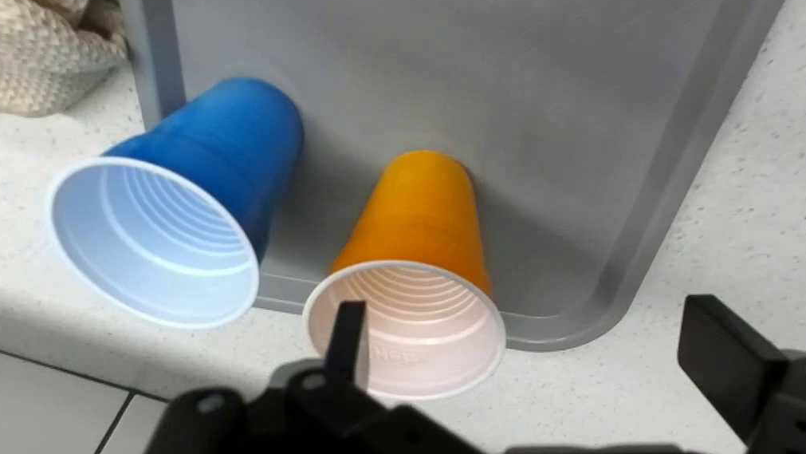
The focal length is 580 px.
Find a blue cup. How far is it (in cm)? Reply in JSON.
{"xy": [163, 205], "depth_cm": 30.2}
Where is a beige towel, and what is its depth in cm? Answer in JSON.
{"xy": [11, 37], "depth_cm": 25.1}
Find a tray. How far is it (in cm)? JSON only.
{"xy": [560, 77], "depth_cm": 30.1}
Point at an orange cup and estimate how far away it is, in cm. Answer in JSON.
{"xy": [426, 289], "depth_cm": 30.6}
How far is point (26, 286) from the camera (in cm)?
45.4
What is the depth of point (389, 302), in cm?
30.3
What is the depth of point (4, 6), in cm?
24.0
